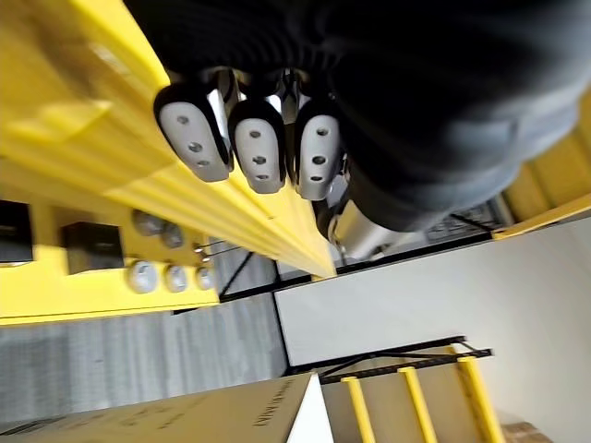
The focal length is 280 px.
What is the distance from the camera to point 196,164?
97 mm

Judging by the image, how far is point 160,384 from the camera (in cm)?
96.9

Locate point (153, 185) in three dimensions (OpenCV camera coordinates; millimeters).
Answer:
(-85, -24, 159)

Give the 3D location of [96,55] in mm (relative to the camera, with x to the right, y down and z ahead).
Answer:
(-65, -54, 87)

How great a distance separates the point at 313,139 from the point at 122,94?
76 mm

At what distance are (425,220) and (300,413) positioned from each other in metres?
0.285

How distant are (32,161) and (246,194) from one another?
110 millimetres

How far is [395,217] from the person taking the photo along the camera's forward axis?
8.1 centimetres

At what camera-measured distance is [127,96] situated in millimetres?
102

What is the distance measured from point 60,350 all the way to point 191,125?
0.975 metres

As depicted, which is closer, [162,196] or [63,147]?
[63,147]

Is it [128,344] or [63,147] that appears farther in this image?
[128,344]

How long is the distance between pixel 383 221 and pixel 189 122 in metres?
0.065

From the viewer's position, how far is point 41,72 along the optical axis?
0.086 m

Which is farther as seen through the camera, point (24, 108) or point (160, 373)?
point (160, 373)

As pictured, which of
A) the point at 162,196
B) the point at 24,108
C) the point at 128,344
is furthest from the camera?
the point at 128,344

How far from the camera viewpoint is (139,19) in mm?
62

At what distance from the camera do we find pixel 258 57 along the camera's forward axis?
65 millimetres

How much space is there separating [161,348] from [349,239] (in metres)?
1.132

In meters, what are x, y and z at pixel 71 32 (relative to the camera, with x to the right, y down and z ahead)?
(-0.067, -0.056, 0.079)

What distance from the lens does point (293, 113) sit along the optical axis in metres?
0.093

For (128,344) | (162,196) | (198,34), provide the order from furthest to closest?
(128,344)
(162,196)
(198,34)

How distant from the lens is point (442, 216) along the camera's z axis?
0.079 m
